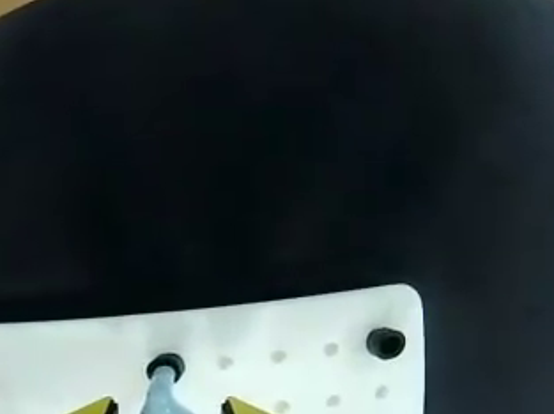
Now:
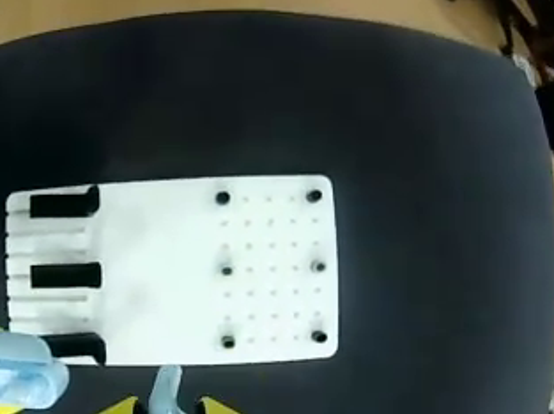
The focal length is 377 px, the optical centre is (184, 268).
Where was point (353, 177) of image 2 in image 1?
[458, 277]
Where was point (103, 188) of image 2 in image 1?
out of view
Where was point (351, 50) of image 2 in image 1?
[418, 3]
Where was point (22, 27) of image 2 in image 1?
hidden
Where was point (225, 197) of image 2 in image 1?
[165, 370]
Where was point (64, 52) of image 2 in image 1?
out of view
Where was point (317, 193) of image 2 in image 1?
[389, 342]
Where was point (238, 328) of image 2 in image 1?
out of view
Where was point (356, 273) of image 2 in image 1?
out of view
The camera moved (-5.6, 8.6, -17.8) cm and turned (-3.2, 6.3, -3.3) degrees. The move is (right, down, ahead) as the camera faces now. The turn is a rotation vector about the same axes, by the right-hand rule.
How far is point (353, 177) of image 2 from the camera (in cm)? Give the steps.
In image 1: (458, 277)
Lens distortion: too large to triangulate
Depth ~ 31.5 cm
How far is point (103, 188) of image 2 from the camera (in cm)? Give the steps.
In image 1: out of view, so can't triangulate
Depth ~ 31.9 cm
